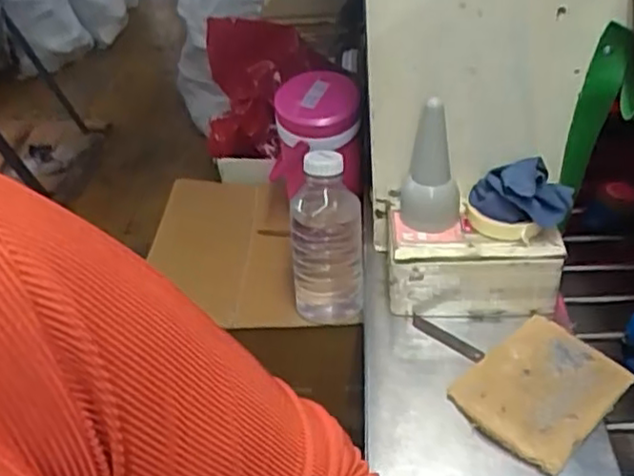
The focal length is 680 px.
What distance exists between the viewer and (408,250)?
76.0 cm

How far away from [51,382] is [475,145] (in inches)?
28.34

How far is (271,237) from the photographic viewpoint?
3.574ft

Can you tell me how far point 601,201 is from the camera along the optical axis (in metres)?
0.96

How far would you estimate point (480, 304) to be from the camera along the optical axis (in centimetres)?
77.5

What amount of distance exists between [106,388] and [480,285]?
2.051ft

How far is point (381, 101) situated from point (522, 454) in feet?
1.43

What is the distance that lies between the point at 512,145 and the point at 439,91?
0.14 metres

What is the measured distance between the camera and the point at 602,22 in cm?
70.1

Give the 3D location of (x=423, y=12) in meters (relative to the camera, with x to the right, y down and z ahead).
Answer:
(0.114, -0.241, 0.716)

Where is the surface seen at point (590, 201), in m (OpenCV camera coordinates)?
(0.406, -0.054, 0.980)

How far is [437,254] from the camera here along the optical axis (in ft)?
2.48

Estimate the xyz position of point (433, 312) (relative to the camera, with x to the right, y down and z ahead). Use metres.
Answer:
(0.136, 0.087, 0.787)

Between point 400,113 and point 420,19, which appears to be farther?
point 400,113

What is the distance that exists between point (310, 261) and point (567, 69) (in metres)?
0.39

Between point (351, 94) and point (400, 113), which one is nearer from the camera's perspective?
point (400, 113)

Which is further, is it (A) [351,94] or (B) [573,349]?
(A) [351,94]

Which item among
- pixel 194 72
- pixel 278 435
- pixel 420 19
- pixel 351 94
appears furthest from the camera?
pixel 194 72

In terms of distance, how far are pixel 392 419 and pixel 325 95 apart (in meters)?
0.47

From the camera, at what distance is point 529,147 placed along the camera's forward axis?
32.72 inches

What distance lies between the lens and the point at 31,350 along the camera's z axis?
167mm

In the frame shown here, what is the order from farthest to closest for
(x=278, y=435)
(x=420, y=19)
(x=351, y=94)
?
(x=351, y=94) → (x=420, y=19) → (x=278, y=435)

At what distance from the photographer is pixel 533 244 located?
2.422ft
